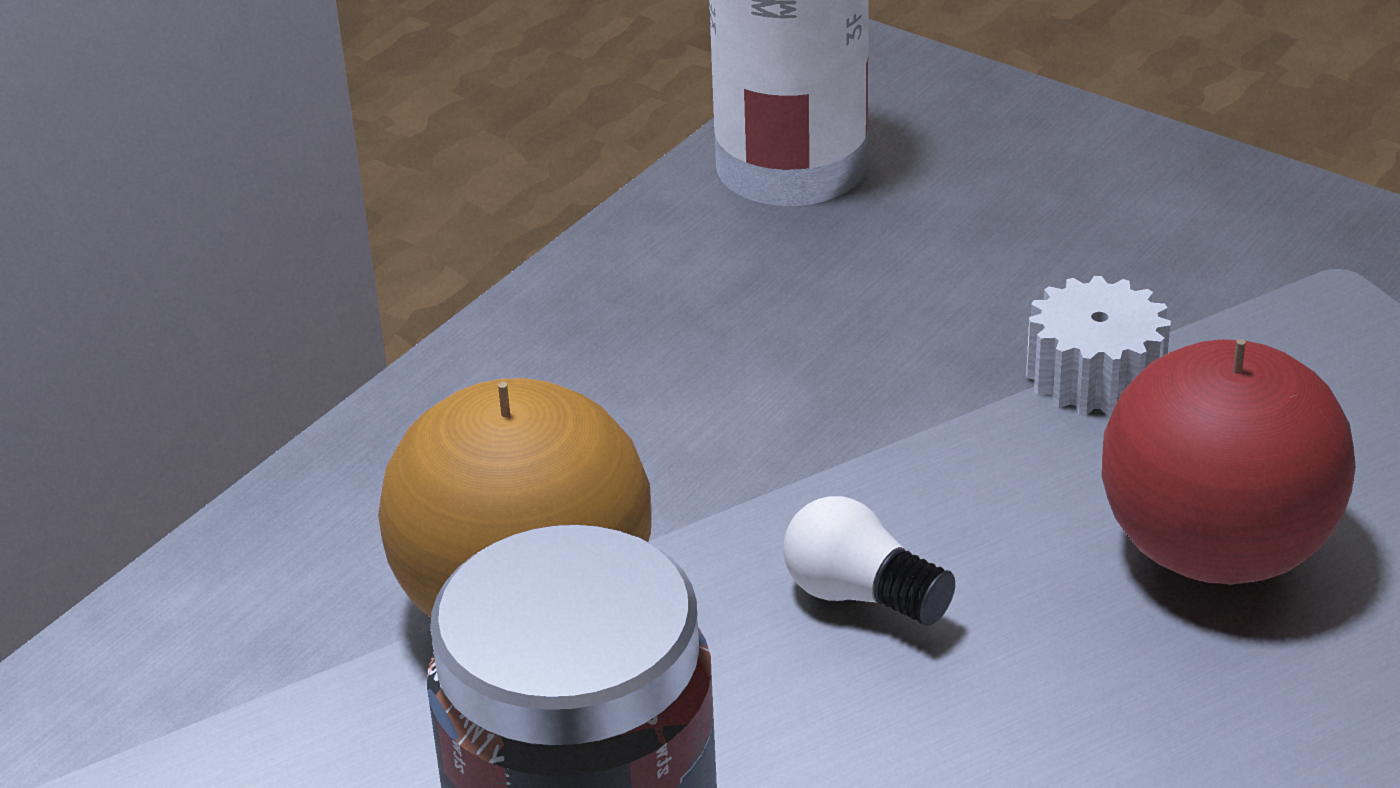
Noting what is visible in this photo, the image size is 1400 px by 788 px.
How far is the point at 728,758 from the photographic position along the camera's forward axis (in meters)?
0.699

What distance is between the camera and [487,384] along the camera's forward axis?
72.3 centimetres

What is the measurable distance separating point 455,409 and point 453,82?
170.8cm

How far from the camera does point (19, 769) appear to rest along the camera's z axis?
0.707 metres

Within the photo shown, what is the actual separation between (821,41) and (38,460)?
0.467 metres

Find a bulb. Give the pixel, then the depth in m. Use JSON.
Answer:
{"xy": [862, 561], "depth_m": 0.725}

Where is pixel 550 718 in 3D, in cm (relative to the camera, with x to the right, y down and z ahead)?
(-3.3, 7.1, 57.0)

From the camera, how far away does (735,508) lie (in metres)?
0.779

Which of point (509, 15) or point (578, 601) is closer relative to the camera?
point (578, 601)

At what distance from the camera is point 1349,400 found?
0.808 m

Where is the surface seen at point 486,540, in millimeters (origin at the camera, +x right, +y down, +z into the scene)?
(-56, 39, 691)

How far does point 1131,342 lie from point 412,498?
0.235 meters

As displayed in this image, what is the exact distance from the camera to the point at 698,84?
2370mm

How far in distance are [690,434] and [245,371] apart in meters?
0.496

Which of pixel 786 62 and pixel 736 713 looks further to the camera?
pixel 786 62

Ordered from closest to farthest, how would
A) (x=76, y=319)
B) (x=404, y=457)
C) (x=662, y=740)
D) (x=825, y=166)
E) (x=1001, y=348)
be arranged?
(x=662, y=740) < (x=404, y=457) < (x=1001, y=348) < (x=825, y=166) < (x=76, y=319)

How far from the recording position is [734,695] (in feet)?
2.353

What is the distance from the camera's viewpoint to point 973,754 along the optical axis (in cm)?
69.7
